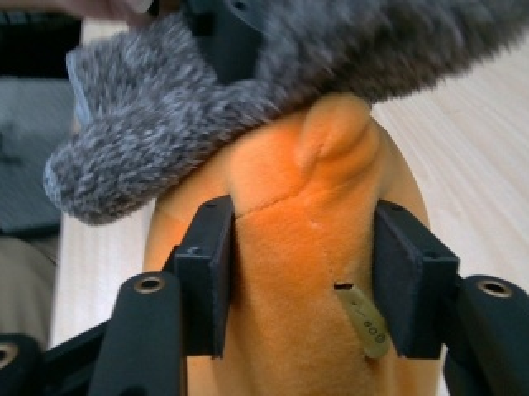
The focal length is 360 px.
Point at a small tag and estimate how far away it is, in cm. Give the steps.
Location: (362, 324)
Edges: (350, 284), (383, 354)
Span in the image = √((383 − 350)² + (354 − 284)²) = 77 px
Actual span ≈ 1.7 cm
Distance = focal length × actual span ÷ span in the image = 360 × 1.7 ÷ 77 = 7.9 cm
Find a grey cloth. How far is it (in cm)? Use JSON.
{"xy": [162, 124], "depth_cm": 10.1}
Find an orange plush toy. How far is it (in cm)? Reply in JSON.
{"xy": [301, 174], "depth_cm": 9.5}
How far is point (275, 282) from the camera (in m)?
0.096
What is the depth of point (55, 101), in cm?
141.2
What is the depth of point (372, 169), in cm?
9.2
